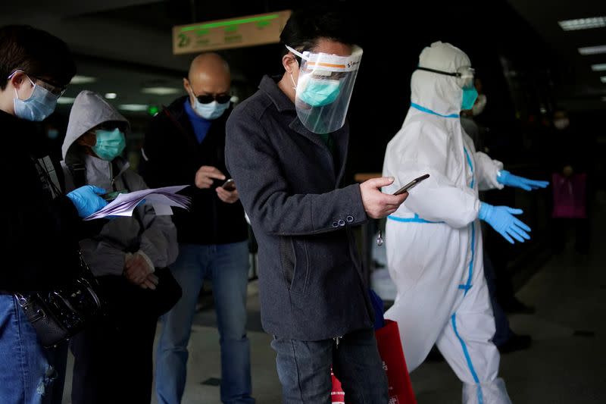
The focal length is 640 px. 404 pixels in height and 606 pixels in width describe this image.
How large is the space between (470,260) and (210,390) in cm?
164

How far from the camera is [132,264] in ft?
7.40

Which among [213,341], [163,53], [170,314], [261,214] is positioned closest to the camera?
[261,214]

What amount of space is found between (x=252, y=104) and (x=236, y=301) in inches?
54.0

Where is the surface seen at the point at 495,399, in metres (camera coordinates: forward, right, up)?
(2.67, 0.80, -0.82)

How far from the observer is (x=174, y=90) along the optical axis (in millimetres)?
6391

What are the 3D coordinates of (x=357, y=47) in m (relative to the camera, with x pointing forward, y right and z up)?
(1.79, 0.15, 0.43)

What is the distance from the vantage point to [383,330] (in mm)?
2246

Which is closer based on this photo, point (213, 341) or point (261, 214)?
point (261, 214)

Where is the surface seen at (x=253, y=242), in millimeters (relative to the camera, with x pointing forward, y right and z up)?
(6008, -464, -376)

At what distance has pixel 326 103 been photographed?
5.80 ft

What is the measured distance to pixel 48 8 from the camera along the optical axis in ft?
19.5

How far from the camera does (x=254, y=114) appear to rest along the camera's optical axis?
1.74m

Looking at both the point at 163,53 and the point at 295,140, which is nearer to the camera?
the point at 295,140

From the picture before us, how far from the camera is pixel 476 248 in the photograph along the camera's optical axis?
282cm

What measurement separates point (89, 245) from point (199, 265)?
76cm

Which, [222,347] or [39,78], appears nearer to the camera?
[39,78]

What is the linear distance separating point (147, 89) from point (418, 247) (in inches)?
167

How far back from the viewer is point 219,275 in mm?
2914

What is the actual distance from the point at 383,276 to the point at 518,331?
1193 millimetres

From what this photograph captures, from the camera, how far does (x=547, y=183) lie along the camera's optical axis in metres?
2.90

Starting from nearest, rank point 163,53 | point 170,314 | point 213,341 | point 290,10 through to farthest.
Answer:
point 170,314, point 213,341, point 290,10, point 163,53

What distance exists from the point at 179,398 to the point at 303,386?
131 centimetres
